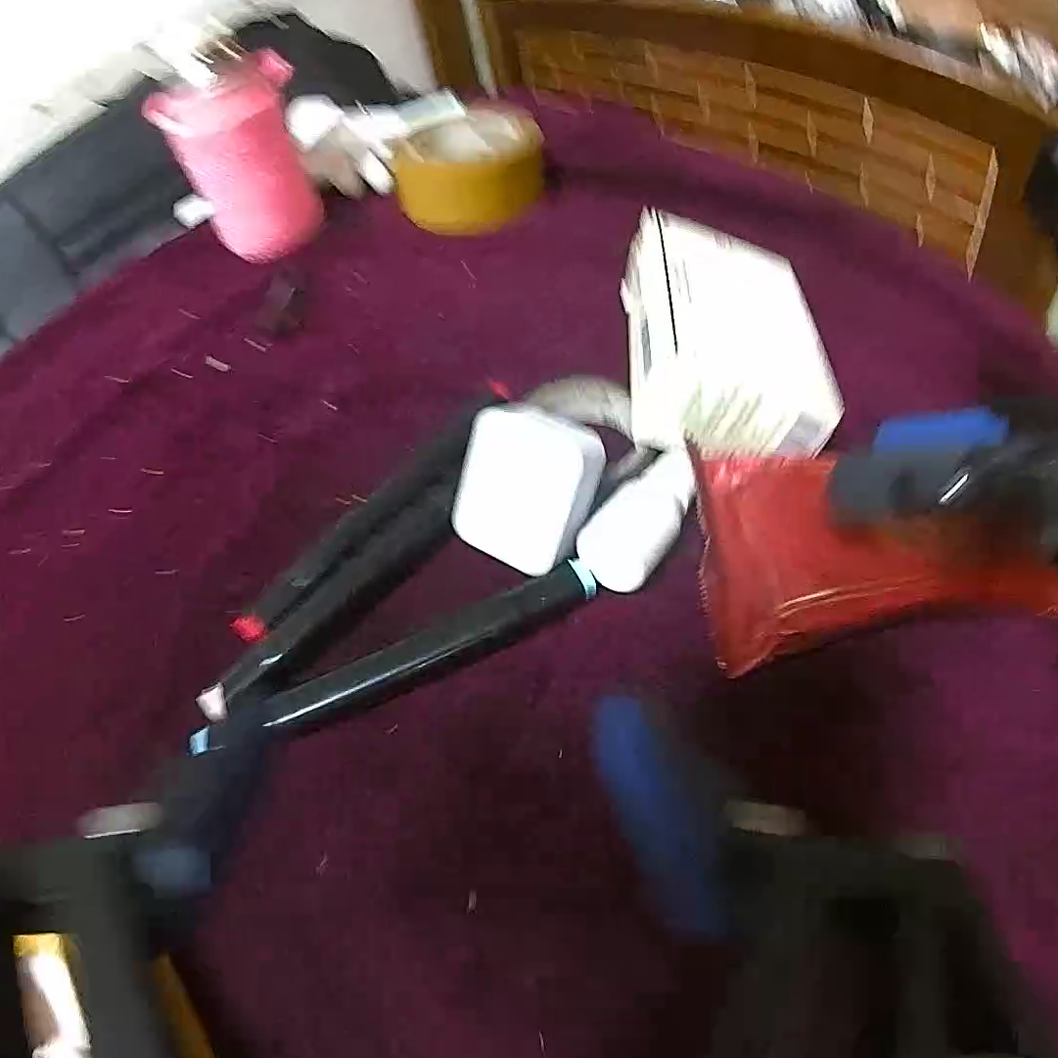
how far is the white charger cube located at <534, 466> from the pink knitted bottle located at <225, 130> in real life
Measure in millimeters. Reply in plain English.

Measured in 3D, the distance from the pink knitted bottle located at <225, 130> to the white charger cube located at <534, 466> is 335 millimetres.

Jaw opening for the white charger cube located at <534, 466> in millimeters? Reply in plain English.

A grasp on the white charger cube located at <534, 466> requires a jaw opening of about 46 millimetres.

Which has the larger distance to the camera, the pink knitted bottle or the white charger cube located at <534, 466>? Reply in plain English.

Between the pink knitted bottle and the white charger cube located at <534, 466>, the one lying at greater depth is the pink knitted bottle.

